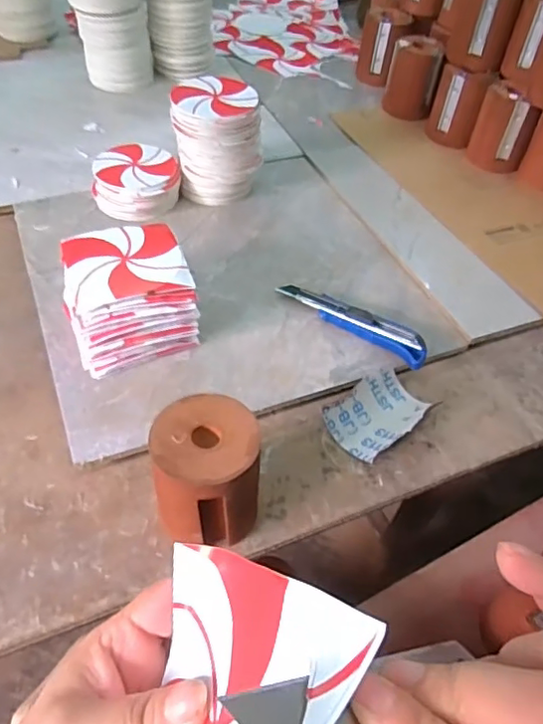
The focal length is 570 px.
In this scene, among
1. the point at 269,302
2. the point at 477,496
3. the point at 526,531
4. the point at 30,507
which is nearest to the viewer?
the point at 30,507

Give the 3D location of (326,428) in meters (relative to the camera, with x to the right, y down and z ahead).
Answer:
(0.050, 0.060, 0.517)

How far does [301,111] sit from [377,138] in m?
0.130

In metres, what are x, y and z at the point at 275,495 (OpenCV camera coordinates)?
(0.004, 0.112, 0.477)

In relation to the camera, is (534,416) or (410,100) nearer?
(534,416)

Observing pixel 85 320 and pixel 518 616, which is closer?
pixel 85 320

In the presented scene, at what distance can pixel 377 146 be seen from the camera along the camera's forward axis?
32.79 inches

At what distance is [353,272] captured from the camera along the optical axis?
64.5 cm

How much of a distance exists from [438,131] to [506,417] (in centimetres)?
49.7

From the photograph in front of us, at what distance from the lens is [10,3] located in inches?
36.75

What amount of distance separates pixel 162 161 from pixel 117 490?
1.392ft

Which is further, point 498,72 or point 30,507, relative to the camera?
point 498,72

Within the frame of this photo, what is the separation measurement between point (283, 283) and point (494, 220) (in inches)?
12.07

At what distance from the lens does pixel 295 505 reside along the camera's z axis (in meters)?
0.471

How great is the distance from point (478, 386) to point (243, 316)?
24.8 centimetres

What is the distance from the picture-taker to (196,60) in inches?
35.88

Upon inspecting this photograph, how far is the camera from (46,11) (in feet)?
3.174

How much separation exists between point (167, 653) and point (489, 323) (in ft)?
1.633

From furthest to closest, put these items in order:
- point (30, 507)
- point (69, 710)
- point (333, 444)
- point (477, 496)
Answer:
point (477, 496) > point (333, 444) > point (30, 507) > point (69, 710)

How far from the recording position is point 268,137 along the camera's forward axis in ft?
2.705

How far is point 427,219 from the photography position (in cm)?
71.3

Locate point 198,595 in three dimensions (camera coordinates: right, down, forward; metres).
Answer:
(-0.028, 0.090, 0.220)

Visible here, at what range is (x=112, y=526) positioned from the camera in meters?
0.455
